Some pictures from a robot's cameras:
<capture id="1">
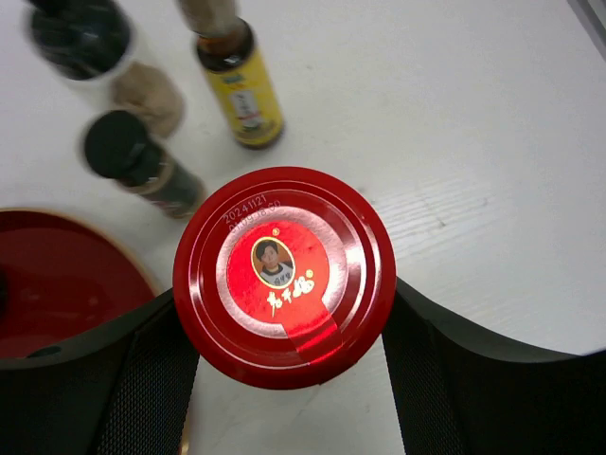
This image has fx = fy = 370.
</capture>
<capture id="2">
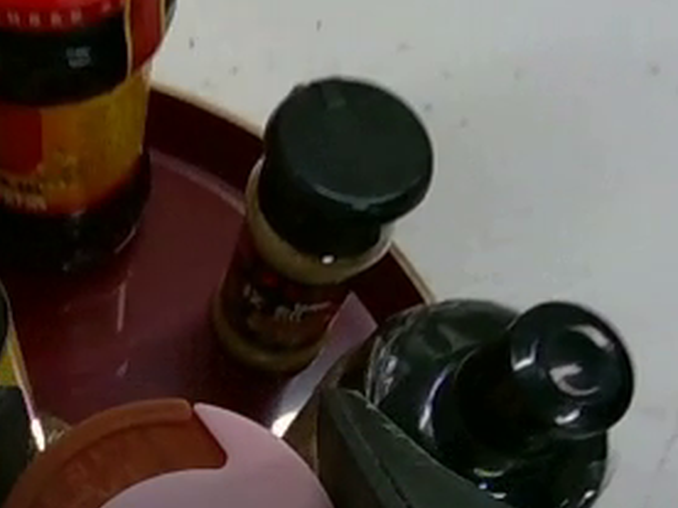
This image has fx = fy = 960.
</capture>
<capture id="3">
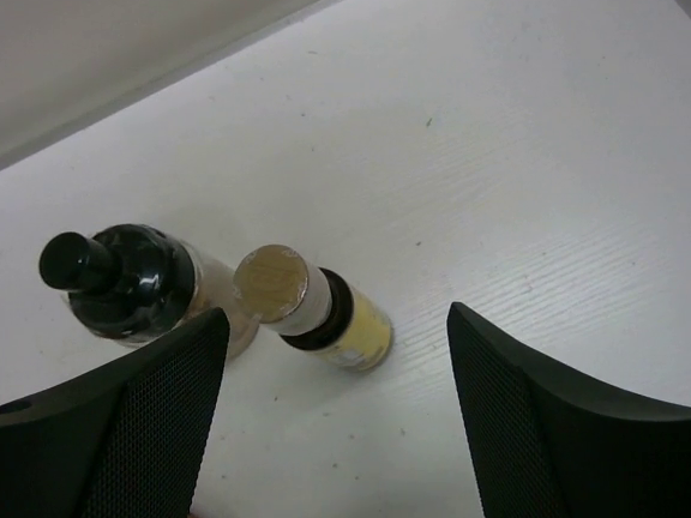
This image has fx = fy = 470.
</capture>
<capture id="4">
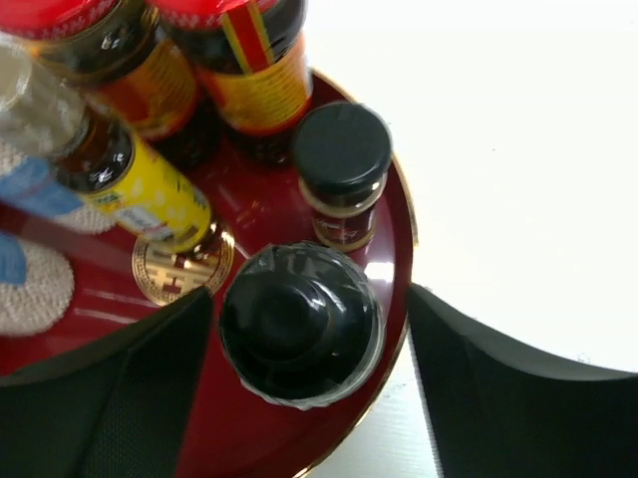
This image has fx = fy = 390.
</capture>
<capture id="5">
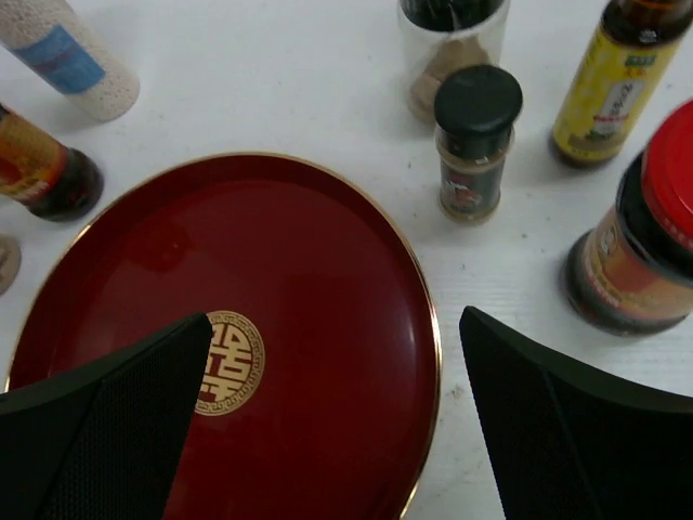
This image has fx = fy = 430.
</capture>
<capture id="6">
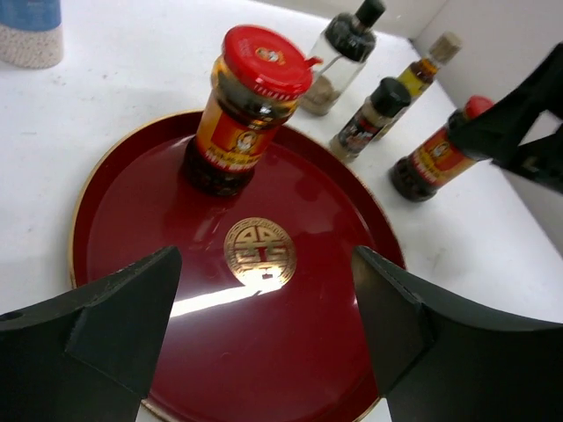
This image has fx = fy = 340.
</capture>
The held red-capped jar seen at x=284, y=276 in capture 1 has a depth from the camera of 9.9 centimetres.
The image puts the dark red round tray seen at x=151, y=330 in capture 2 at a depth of 30.9 centimetres.
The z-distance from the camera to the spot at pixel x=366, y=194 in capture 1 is 29.5 centimetres.
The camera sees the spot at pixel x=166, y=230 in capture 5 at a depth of 33.8 centimetres.
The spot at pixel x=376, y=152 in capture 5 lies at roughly 32.1 centimetres from the camera.
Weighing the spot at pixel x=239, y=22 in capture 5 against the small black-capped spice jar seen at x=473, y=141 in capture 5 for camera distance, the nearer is the small black-capped spice jar seen at x=473, y=141 in capture 5.
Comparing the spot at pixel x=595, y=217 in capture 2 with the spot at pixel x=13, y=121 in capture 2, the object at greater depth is the spot at pixel x=595, y=217 in capture 2.
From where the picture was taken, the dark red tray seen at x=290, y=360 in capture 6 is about 27.5 centimetres away.
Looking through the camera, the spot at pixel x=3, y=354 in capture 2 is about 19.2 centimetres away.
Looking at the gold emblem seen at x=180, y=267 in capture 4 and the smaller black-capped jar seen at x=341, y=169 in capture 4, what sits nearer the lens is the smaller black-capped jar.
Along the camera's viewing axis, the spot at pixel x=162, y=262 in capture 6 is 13.0 centimetres out.
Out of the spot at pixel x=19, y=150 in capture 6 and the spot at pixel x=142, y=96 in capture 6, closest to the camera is the spot at pixel x=19, y=150 in capture 6.
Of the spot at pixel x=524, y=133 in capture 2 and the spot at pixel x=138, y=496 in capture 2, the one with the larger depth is the spot at pixel x=524, y=133 in capture 2.
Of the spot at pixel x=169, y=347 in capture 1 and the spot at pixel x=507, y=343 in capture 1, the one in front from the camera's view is the spot at pixel x=507, y=343 in capture 1.
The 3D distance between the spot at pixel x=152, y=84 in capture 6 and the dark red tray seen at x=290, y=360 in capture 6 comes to 30.5 centimetres.
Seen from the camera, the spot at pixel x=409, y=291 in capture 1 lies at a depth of 11.4 centimetres.
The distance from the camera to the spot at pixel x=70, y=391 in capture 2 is 29.2 centimetres.
